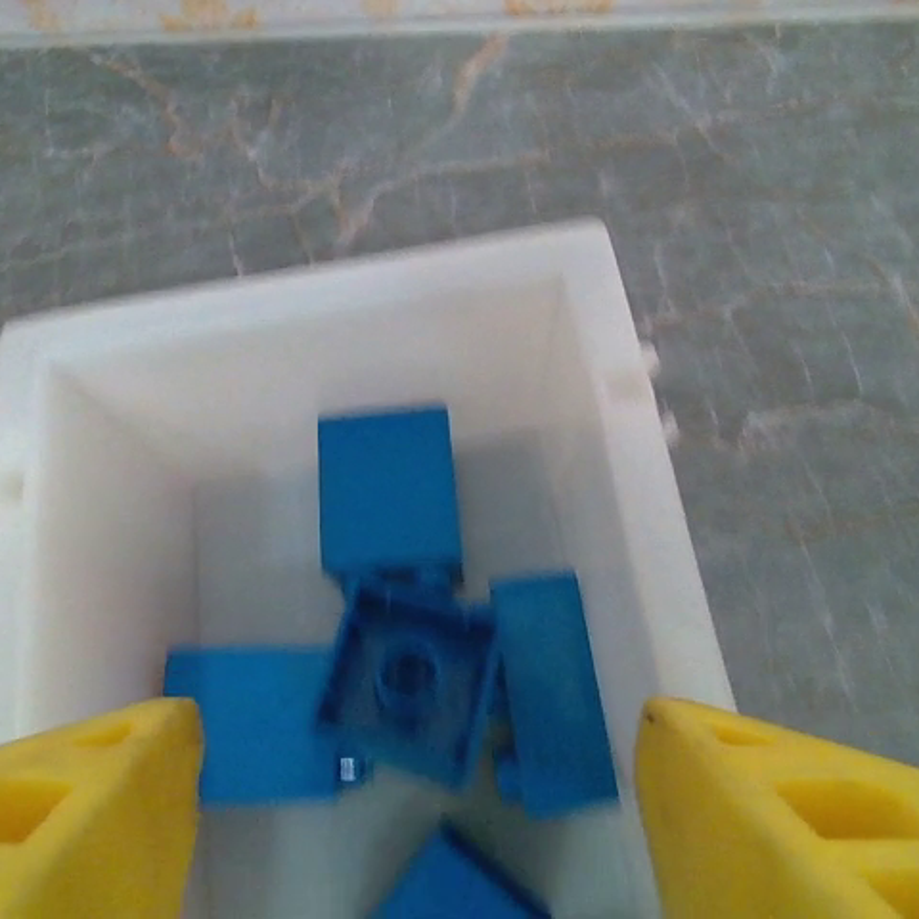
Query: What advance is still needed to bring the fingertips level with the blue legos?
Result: 8 centimetres
